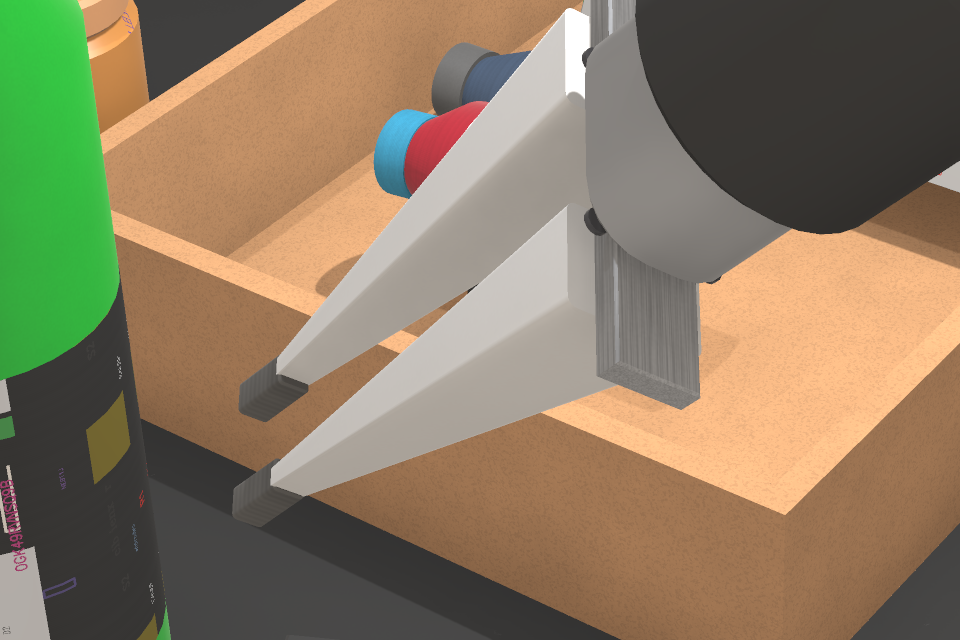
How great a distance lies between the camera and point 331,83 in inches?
42.27

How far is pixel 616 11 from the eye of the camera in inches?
20.55

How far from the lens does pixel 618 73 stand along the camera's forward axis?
1.631 ft

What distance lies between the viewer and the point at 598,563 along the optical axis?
2.864 ft

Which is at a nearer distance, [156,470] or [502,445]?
[502,445]

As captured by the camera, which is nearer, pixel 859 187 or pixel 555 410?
pixel 859 187

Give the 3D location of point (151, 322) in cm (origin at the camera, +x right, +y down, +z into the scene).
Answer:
(-10.7, 0.1, 95.3)

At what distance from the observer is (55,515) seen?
77.5 cm

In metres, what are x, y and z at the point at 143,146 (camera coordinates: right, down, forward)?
(-0.115, -0.059, 0.997)

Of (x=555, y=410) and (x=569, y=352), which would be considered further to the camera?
(x=555, y=410)

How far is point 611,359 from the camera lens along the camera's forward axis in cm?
48.3

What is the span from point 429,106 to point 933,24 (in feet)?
2.304

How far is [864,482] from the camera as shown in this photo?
0.849 meters

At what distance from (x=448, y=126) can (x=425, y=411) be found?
44.2cm

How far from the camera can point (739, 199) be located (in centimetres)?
47.1

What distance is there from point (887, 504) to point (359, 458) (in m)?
0.342

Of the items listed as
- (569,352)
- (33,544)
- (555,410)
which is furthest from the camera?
(555,410)

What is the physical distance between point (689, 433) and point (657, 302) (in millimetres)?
469

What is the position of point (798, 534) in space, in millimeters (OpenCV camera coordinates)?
(90, 60, 823)

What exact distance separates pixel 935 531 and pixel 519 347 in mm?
427

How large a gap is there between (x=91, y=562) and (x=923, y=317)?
13.50 inches

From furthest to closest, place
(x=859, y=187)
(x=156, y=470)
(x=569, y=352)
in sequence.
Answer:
(x=156, y=470) → (x=569, y=352) → (x=859, y=187)

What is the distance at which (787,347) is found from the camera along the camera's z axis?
997mm
